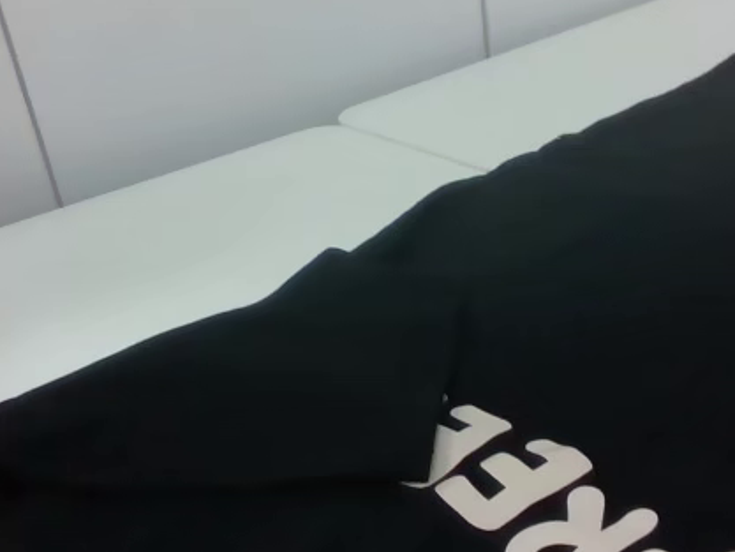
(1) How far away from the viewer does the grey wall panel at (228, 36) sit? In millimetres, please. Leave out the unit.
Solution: 851
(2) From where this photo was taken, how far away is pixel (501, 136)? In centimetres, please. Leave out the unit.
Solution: 75.8
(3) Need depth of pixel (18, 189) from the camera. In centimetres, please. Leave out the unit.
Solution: 80.6
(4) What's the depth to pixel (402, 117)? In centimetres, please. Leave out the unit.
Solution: 84.4
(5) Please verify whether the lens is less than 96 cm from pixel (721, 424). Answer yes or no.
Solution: Yes.
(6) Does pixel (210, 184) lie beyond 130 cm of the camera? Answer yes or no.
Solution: No.
